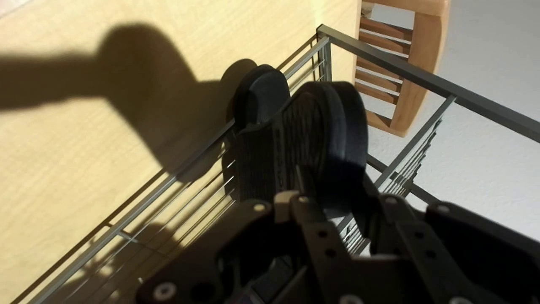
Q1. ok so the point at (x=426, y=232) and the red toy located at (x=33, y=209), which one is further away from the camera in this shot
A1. no red toy in view

Q2. what is distance of the point at (x=411, y=34) to the camera
Measure in mm. Just the number.
A2. 721

Q3. Which is at less depth: the point at (x=278, y=204) or the point at (x=507, y=80)?
A3. point at (x=278, y=204)

Q4. The point at (x=428, y=164) or the pale yellow wooden table located at (x=63, y=134), farther from camera?
A4. point at (x=428, y=164)

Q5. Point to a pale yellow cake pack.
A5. not visible

